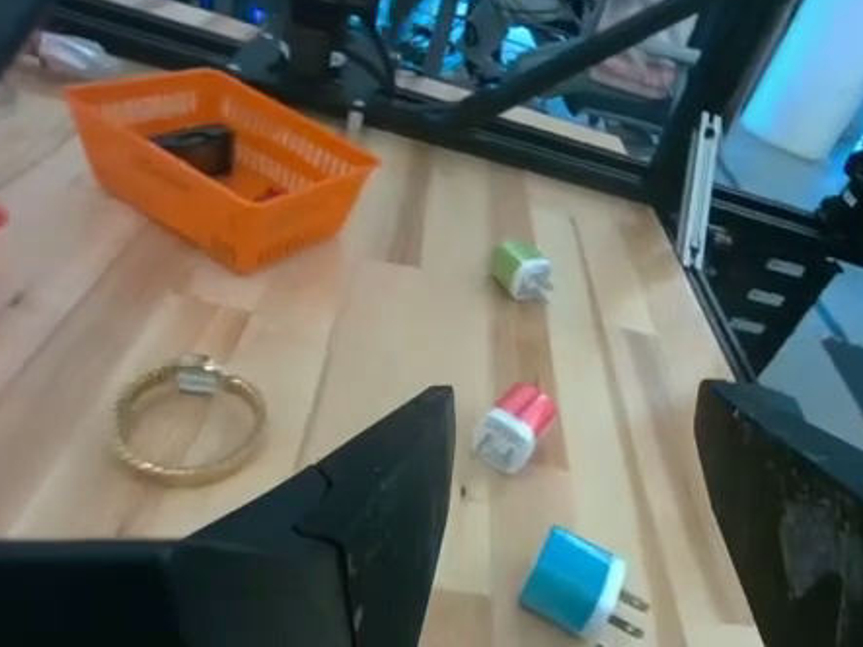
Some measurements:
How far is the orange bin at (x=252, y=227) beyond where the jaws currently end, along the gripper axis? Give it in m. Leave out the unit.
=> 0.237
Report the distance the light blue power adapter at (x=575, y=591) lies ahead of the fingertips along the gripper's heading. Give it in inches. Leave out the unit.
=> 3.8
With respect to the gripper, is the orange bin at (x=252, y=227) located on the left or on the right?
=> left
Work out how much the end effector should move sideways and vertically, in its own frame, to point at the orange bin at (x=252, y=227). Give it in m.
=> left: 0.160; down: 0.023
